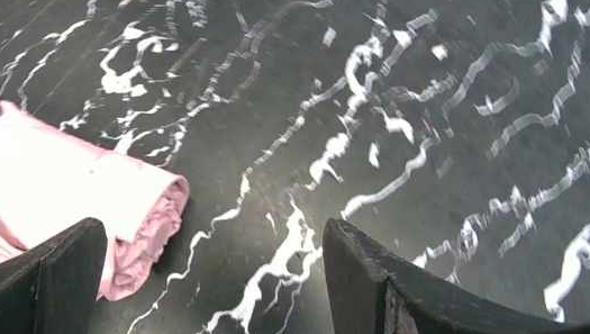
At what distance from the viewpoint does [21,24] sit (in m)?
0.259

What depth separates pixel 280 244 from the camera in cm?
24.6

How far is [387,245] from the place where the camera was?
250 millimetres

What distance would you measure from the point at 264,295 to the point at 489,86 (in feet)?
0.527

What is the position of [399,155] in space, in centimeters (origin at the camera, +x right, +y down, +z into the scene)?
(5.3, -0.6, 26.0)

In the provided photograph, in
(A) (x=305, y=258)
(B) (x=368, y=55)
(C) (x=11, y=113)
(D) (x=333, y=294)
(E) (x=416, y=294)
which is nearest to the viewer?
(E) (x=416, y=294)

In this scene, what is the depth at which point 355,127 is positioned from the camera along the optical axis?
26.1cm

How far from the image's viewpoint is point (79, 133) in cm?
24.9

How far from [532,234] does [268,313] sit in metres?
0.137

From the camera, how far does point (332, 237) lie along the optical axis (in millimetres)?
139

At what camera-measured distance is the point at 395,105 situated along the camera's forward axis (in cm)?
26.5

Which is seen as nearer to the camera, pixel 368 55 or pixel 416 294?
pixel 416 294

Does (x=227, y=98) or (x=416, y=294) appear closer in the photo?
(x=416, y=294)

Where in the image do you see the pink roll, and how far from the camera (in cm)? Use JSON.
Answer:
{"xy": [51, 189], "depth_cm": 18.0}

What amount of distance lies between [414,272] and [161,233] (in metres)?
0.127

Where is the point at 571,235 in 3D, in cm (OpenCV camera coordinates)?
(13.6, 3.4, 25.8)

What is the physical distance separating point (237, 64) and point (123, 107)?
0.217ft

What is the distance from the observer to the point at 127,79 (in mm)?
257
